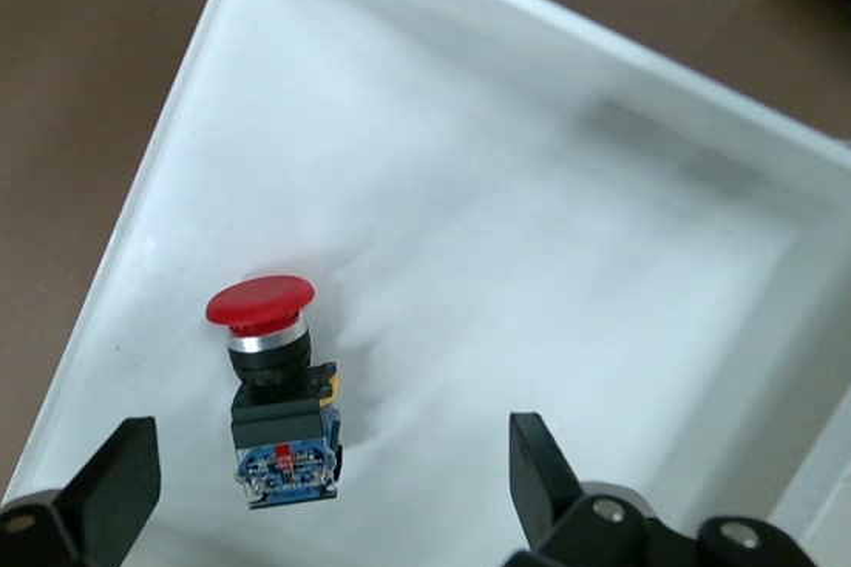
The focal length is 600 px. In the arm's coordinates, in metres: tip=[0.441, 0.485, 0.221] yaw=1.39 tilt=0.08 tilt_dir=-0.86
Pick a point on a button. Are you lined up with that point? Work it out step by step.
Button: pixel (271, 379)
Spot straight below the gripper: (352, 324)
Error right in the picture ≈ -0.027 m
Error up in the picture ≈ -0.008 m
Picture right, in the arm's axes = (cos(yaw), sin(yaw)) = (cos(1.39), sin(1.39)) = (0.180, 0.984)
Picture up, in the arm's axes = (-sin(yaw), cos(yaw)) = (-0.984, 0.180)
Move = error right × picture right + error up × picture up = -0.027 × (0.180, 0.984) + (-0.008) × (-0.984, 0.180) = (0.003, -0.028) m
Goal = tip + move = (0.441, 0.485) + (0.003, -0.028) = (0.444, 0.457) m
Length of the move = √(0.003² + (-0.028)²) = 0.028 m
Lined up (within 0.02 m)? 0.028 ≥ 0.02, so no
